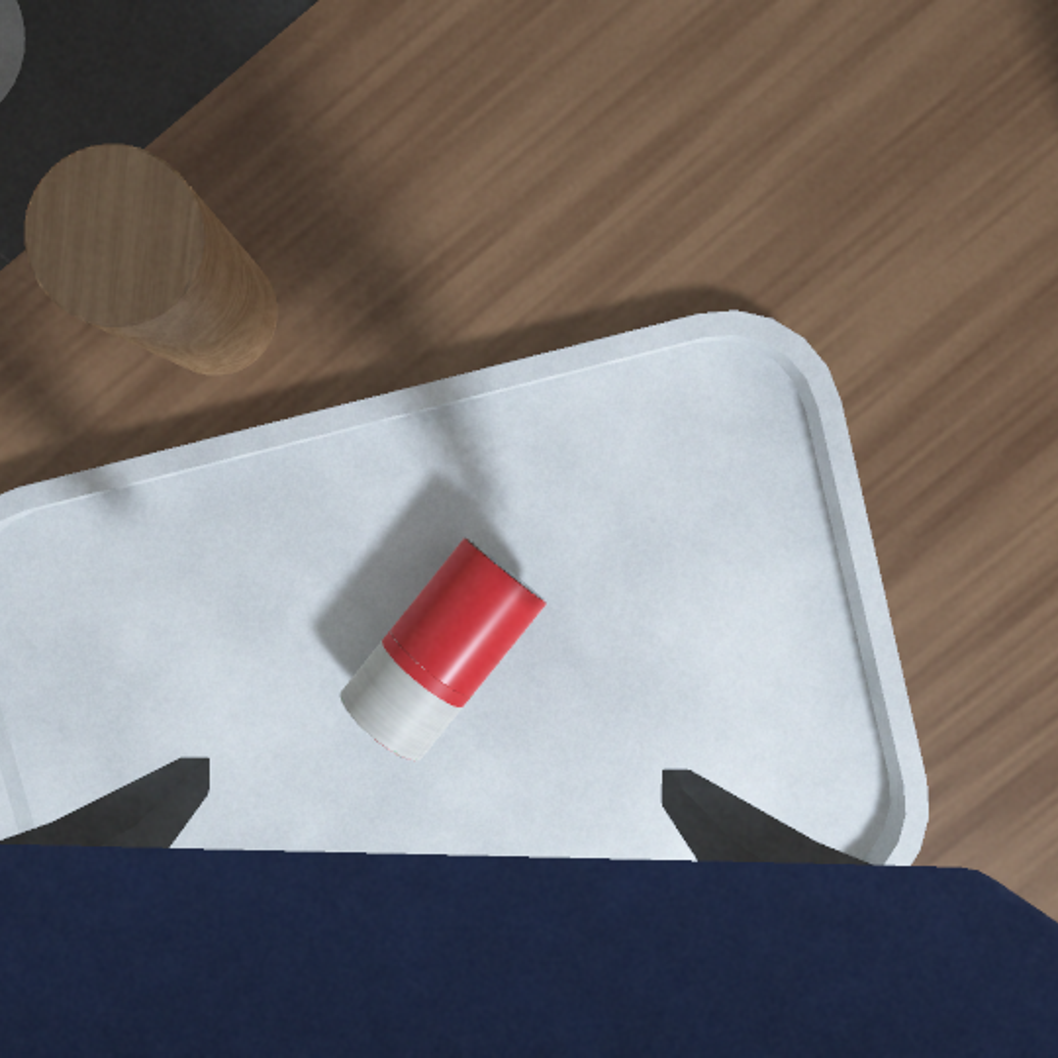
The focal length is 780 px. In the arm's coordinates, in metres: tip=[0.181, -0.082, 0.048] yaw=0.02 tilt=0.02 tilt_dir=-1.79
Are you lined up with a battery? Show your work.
Battery: pixel (439, 651)
Spot straight below the gripper: (438, 719)
Error right in the picture ≈ 0.000 m
Error up in the picture ≈ 0.017 m
Picture right, in the arm's axes = (cos(yaw), sin(yaw)) = (cos(0.02), sin(0.02)) = (1.000, 0.020)
Picture up, in the arm's axes = (-sin(yaw), cos(yaw)) = (-0.020, 1.000)
Move = error right × picture right + error up × picture up = 0.000 × (1.000, 0.020) + 0.017 × (-0.020, 1.000) = (0.000, 0.017) m
Goal = tip + move = (0.181, -0.082) + (0.000, 0.017) = (0.181, -0.065) m
Length of the move = √(0.000² + 0.017²) = 0.017 m
Lined up (within 0.02 m)? 0.017 < 0.02, so yes
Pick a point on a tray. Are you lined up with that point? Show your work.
Tray: pixel (341, 518)
Spot straight below the gripper: (438, 719)
Error right in the picture ≈ -0.027 m
Error up in the picture ≈ 0.046 m
Picture right, in the arm's axes = (cos(yaw), sin(yaw)) = (cos(0.02), sin(0.02)) = (1.000, 0.020)
Picture up, in the arm's axes = (-sin(yaw), cos(yaw)) = (-0.020, 1.000)
Move = error right × picture right + error up × picture up = -0.027 × (1.000, 0.020) + 0.046 × (-0.020, 1.000) = (-0.028, 0.045) m
Goal = tip + move = (0.181, -0.082) + (-0.028, 0.045) = (0.153, -0.037) m
Length of the move = √((-0.028)² + 0.045²) = 0.053 m
Lined up (within 0.02 m)? 0.053 ≥ 0.02, so no
